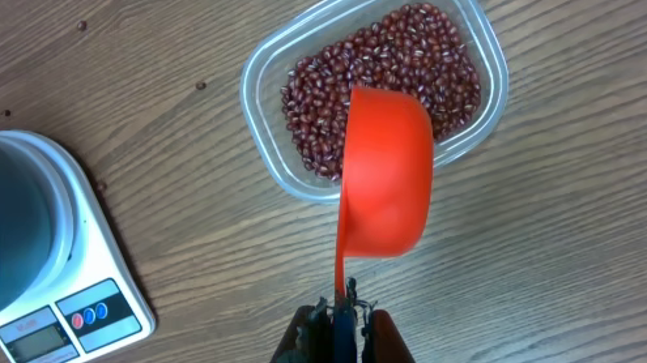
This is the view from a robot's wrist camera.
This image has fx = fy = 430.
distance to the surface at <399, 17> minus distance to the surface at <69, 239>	-9.5 cm
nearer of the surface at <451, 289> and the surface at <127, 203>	the surface at <451, 289>
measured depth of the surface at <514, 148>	30.5 cm
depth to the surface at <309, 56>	29.9 cm
